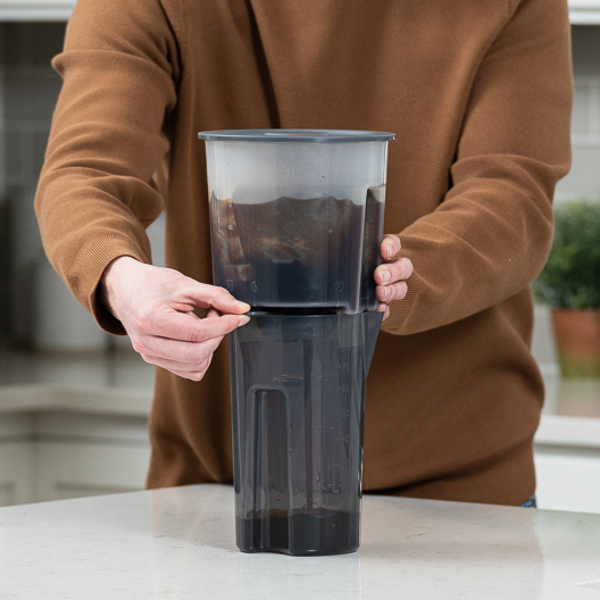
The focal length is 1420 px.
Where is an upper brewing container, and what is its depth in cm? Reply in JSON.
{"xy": [298, 216], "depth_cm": 120.5}
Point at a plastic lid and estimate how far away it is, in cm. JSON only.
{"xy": [296, 136], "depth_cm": 119.2}
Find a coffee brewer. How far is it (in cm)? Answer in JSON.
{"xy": [298, 324], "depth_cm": 123.3}
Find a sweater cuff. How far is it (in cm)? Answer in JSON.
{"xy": [96, 271], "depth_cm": 126.9}
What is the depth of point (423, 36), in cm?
160.5
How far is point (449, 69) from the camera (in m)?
1.603
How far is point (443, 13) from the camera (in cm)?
160.4
